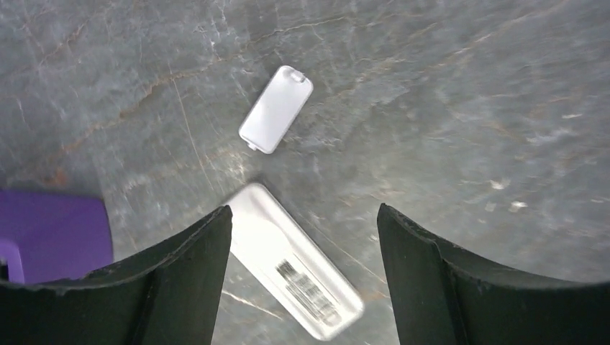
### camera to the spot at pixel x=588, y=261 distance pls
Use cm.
Approx. 25.4 cm

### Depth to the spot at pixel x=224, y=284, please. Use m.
Approx. 0.245 m

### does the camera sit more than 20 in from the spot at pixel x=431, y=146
No

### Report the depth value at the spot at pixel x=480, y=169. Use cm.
Approx. 23.6 cm

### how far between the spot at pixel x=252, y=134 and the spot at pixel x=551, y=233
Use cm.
Approx. 25.0 cm

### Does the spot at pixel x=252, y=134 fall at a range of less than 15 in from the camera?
Yes

